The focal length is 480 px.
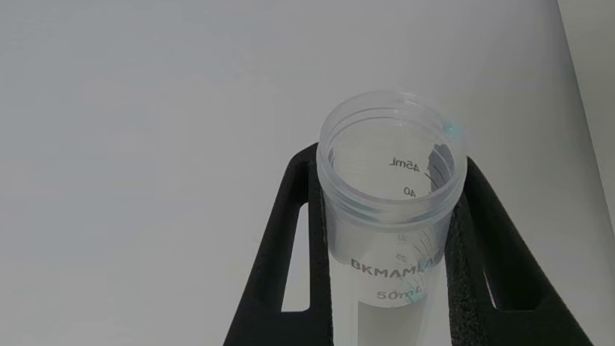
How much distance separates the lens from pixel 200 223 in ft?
1.05

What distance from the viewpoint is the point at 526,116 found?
0.35 m

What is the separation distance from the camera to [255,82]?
0.34 meters

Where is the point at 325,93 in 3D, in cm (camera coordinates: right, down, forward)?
(1.3, -5.5, 33.7)

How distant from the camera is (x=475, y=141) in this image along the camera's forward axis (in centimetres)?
34.3

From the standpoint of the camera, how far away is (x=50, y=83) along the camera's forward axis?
1.081 ft

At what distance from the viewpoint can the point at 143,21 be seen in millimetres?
338

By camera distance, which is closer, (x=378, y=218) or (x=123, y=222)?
(x=378, y=218)

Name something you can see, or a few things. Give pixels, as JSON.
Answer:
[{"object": "emptied test tube", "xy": [392, 198]}]

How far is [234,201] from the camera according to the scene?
0.32 metres

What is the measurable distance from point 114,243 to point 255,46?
160 mm

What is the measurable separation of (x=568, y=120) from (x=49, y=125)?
365 millimetres

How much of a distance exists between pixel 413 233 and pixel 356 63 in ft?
0.84

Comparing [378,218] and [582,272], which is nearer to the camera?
[378,218]

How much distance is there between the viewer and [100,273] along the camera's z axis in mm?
312

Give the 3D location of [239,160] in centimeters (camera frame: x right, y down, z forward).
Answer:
(-4.5, -0.8, 32.7)

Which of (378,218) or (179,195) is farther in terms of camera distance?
(179,195)

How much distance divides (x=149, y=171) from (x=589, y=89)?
1.046 feet
